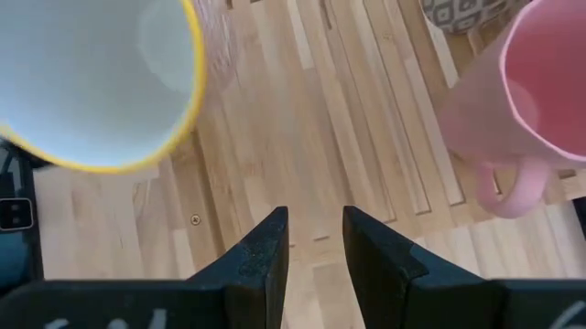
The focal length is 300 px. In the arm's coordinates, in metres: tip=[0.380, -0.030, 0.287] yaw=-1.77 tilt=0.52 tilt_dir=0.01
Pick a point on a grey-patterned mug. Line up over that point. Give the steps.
Grey-patterned mug: pixel (454, 15)
Spot straight below the gripper: (322, 212)
Error right in the image ≈ 0.096 m
Error up in the image ≈ 0.141 m
Image right, in the arm's axes = (cos(yaw), sin(yaw)) = (cos(-1.77), sin(-1.77)) = (-0.198, -0.980)
Image up, in the arm's axes = (-sin(yaw), cos(yaw)) = (0.980, -0.198)
Move = error right × image right + error up × image up = 0.096 × (-0.198, -0.980) + 0.141 × (0.980, -0.198) = (0.119, -0.122) m
Target = tip + move = (0.380, -0.030) + (0.119, -0.122) = (0.499, -0.152) m
Length of the move = √(0.119² + (-0.122)²) = 0.170 m
Lined up to begin with (within 0.02 m)? 0.170 ≥ 0.02, so no
